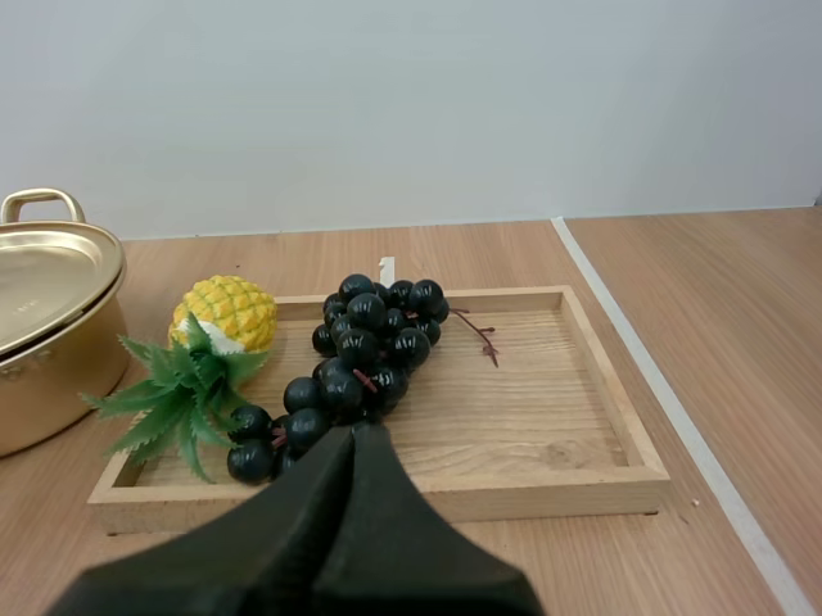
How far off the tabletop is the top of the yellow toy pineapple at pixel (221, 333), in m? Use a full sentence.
The top of the yellow toy pineapple at pixel (221, 333) is 0.066 m above the tabletop.
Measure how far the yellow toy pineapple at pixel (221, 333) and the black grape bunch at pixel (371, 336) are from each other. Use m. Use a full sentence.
As the crow flies, the yellow toy pineapple at pixel (221, 333) to the black grape bunch at pixel (371, 336) is 0.080 m.
